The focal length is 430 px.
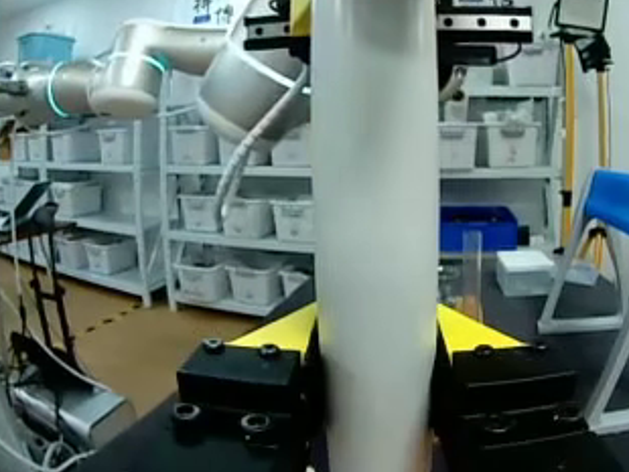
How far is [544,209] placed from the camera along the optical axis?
2.38 m

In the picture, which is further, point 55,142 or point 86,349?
point 55,142

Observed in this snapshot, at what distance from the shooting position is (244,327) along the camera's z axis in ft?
8.41

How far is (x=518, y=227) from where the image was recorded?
1969mm

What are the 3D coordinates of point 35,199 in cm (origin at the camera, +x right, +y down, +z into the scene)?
(-123.3, -9.1, 159.2)

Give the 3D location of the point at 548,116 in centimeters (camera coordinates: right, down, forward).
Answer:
(136.9, -66.9, 216.7)

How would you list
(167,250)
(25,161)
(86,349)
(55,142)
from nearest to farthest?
(86,349) → (167,250) → (55,142) → (25,161)

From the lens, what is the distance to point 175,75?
8.136 feet

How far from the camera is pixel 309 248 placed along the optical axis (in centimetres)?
237.5

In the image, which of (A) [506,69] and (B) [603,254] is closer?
(A) [506,69]

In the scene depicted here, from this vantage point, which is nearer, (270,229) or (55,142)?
(270,229)

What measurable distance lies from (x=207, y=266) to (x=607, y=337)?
2554 millimetres

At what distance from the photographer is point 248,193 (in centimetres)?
294.3

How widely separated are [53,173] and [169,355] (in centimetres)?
223.1

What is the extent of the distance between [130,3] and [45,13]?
4.727ft

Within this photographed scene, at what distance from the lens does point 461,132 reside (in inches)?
75.24

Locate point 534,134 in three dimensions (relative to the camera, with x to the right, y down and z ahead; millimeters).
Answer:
(1083, -476, 1870)

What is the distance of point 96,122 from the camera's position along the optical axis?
10.984 feet

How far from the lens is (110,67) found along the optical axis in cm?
71.0

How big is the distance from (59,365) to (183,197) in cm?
164.3

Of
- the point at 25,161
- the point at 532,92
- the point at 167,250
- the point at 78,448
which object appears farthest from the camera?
the point at 25,161

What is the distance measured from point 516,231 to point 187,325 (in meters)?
1.97

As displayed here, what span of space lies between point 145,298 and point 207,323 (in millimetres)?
566
